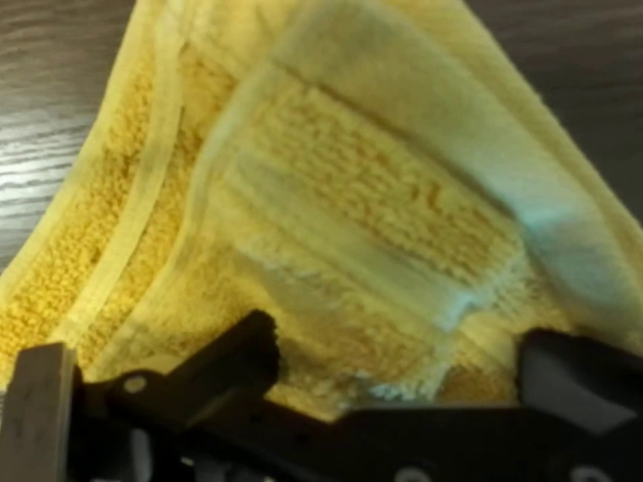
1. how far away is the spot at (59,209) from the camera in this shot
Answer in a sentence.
The distance between the lens and the spot at (59,209) is 130 millimetres.
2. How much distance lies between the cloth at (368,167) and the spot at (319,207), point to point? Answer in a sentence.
The vector from the cloth at (368,167) to the spot at (319,207) has a length of 16 millimetres.
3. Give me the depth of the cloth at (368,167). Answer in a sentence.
The distance from the camera to the cloth at (368,167) is 119 millimetres.
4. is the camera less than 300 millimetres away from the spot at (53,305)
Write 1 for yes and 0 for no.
1
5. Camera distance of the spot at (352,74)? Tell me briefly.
The spot at (352,74) sits 113 millimetres from the camera.
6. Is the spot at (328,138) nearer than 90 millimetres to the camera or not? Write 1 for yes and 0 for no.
0
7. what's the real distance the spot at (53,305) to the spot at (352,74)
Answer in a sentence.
Taking depth into account, the spot at (53,305) and the spot at (352,74) are 104 millimetres apart.
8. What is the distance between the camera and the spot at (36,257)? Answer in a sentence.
The photo places the spot at (36,257) at a depth of 134 millimetres.
